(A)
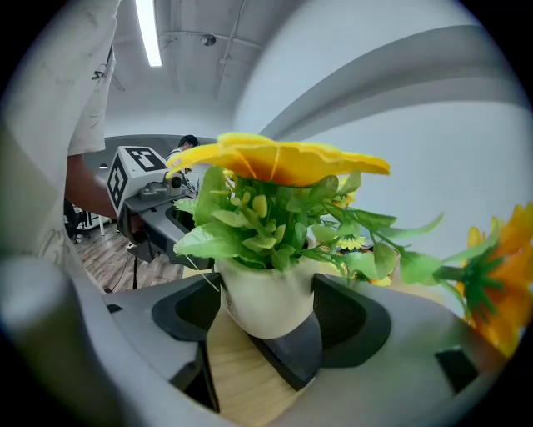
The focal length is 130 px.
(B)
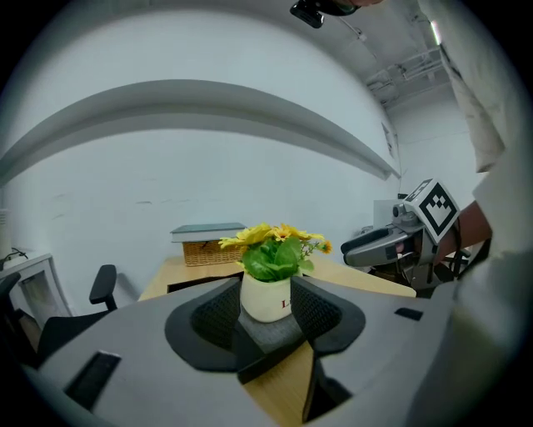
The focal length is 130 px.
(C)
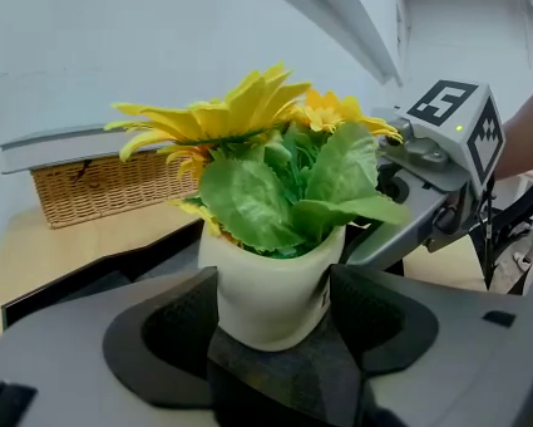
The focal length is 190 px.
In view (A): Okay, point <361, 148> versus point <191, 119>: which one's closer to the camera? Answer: point <361, 148>
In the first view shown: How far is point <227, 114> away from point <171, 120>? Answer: approx. 1.31m
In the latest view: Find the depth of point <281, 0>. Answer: approx. 0.40m
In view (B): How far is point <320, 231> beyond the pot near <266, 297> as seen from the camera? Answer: approx. 0.66m
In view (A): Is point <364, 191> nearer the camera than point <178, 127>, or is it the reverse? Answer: point <364, 191>
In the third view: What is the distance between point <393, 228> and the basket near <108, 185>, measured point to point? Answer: approx. 0.36m
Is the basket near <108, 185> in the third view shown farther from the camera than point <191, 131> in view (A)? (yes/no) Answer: no
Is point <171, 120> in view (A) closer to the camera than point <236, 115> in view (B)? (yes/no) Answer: no
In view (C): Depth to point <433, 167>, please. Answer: approx. 0.12m
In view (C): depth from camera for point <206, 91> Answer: approx. 0.41m
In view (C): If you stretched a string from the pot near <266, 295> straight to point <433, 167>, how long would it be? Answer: approx. 0.15m
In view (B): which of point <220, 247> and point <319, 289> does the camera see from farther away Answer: point <220, 247>
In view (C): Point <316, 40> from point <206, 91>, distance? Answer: approx. 0.62m
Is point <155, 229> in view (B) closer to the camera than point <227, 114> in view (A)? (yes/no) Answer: yes
